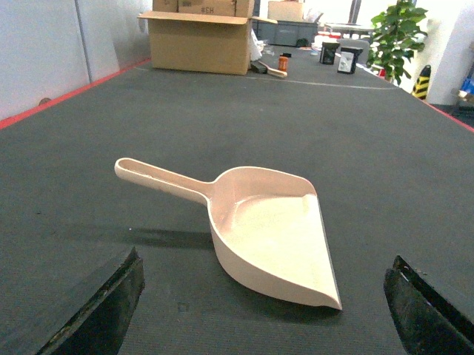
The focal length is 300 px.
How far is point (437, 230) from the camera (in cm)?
46.3
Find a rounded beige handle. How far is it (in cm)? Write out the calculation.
Position in the image: (132, 170)
Edge pixels: (114, 165), (209, 194)
Size in pixels = √((209 − 114)² + (194 − 165)²) = 99 px
True size ≈ 12.6 cm
Distance = focal length × true size / size in pixels = 300 × 12.6 / 99 = 38.2 cm
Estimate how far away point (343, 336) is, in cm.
30.1
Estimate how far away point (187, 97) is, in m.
1.042
